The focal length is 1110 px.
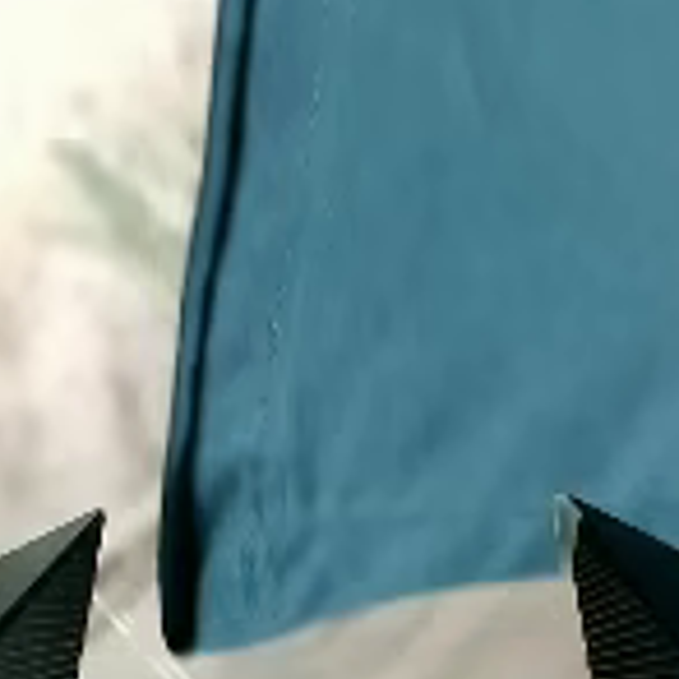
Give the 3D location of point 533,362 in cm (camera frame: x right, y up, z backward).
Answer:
(5.0, -0.6, -28.4)

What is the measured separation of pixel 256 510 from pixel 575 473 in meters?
0.094

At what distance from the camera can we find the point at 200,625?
0.253 metres

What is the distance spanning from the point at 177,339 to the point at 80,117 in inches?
2.10

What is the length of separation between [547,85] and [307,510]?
4.60 inches

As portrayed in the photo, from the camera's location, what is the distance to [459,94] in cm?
25.9

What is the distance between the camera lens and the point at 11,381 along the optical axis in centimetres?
24.0

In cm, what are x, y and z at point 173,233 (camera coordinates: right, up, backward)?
(-3.7, 2.4, -24.8)

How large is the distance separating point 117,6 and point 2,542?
0.119 meters

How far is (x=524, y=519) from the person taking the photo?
294 millimetres

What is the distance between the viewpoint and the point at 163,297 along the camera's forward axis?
0.246 meters

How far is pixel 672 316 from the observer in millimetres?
303

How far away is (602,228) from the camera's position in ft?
0.937

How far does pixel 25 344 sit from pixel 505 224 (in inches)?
4.59

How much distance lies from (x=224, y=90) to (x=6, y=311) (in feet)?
0.222

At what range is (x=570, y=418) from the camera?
29.4cm

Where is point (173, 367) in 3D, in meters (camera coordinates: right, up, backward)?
(-0.037, -0.006, -0.246)

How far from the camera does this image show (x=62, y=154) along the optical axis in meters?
0.245
